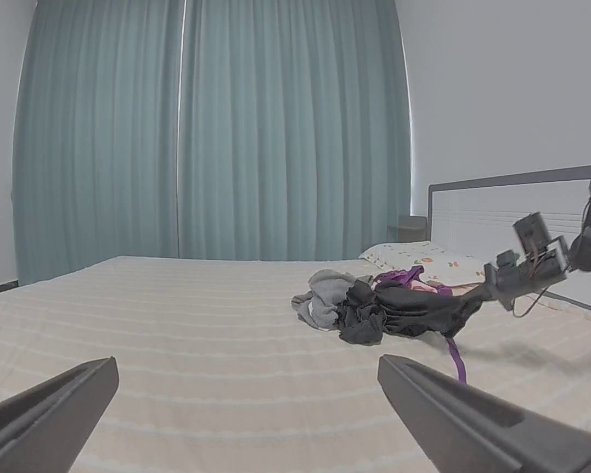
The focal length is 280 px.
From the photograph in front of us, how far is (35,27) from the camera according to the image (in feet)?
5.098

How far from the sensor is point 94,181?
181.6 cm

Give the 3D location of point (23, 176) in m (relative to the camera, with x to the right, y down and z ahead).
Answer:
(-2.315, -0.511, 1.727)

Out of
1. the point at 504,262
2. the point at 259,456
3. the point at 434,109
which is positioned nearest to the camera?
the point at 259,456

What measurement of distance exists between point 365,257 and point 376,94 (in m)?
1.204

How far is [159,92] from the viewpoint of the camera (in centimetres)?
178.6

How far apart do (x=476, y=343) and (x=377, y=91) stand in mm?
1876

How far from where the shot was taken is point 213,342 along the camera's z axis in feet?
2.027

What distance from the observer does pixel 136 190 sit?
1.857 metres

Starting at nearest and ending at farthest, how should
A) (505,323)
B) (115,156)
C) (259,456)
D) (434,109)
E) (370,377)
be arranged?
(259,456)
(370,377)
(505,323)
(434,109)
(115,156)

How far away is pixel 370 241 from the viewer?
2.067m

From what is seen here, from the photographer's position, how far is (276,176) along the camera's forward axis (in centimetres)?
193.8

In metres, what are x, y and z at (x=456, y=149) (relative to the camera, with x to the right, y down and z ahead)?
(0.908, -0.467, 1.460)

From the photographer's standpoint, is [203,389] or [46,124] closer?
[203,389]

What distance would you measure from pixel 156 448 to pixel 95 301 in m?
0.674

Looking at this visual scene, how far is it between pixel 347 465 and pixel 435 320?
1.334 feet

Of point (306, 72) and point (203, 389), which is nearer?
point (203, 389)

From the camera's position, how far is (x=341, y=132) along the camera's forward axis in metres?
1.952

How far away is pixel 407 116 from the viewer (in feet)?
6.488

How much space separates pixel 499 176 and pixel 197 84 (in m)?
1.943

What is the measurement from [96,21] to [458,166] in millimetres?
2929

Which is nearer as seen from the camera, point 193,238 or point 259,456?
point 259,456

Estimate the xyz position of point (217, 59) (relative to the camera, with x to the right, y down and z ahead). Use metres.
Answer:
(-0.540, -1.297, 1.803)
